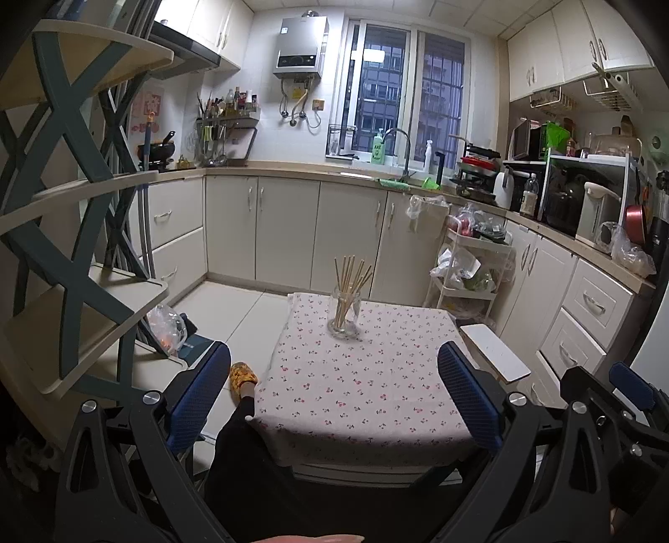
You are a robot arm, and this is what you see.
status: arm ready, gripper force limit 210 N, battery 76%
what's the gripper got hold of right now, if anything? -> Nothing, the jaws are open and empty.
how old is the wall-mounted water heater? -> Can't tell from a photo.
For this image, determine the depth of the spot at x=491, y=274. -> 1.25 m.
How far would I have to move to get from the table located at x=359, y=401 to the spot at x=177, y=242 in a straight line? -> 1.36 m.
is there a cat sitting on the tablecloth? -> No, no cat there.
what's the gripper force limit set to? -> The gripper force limit is 210 N.
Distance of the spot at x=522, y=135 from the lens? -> 1.26 m.
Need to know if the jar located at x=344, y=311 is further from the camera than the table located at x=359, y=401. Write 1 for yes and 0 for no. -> 1
